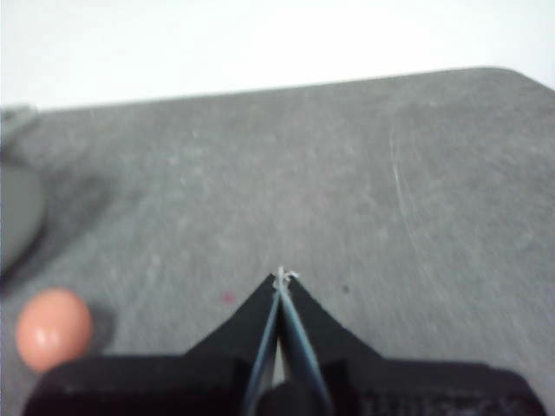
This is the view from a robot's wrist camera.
[request] Say whether the arm needs to shift left or right to align with the brown egg at 55,322.
[reply] left
[request] How far should the fingers shift up or down, in the wrist frame, to be in line with the brown egg at 55,322? [cm] Roughly is fine. Spell it out.
[reply] nine centimetres down
[request] Tool tip moves 5 centimetres along its heading. Still short of the brown egg at 55,322 afterwards?
[reply] yes
